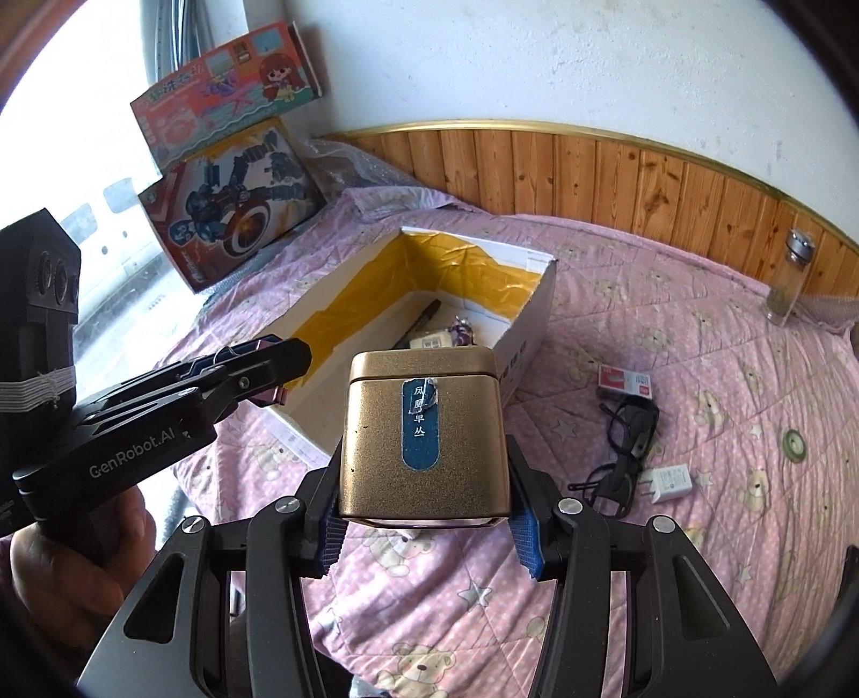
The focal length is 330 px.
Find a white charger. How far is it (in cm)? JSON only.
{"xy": [669, 482], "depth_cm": 23.3}
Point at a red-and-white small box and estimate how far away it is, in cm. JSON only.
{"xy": [626, 381], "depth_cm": 32.8}
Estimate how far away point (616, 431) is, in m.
0.305
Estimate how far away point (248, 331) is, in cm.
53.3
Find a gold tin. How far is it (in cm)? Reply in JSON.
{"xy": [424, 428], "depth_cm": 8.6}
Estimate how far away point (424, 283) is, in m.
0.492
